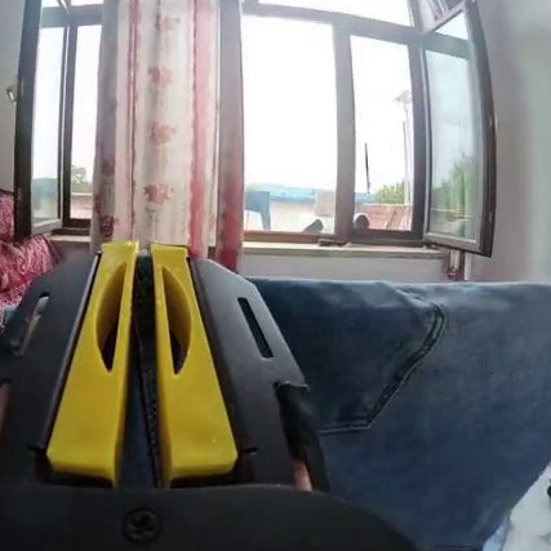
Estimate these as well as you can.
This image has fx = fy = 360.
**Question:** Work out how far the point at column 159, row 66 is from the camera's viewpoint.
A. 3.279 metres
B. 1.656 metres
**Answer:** B.

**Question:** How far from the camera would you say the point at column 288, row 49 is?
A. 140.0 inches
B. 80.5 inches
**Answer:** B.

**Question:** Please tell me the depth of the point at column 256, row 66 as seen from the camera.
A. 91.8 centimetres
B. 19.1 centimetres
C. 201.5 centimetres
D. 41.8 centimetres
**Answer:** C.

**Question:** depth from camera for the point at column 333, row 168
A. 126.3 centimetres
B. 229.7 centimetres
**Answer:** B.

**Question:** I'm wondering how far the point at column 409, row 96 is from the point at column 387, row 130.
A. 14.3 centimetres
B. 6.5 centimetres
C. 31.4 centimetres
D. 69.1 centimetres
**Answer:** C.

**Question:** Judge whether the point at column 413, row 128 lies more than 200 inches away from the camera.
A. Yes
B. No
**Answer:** B.

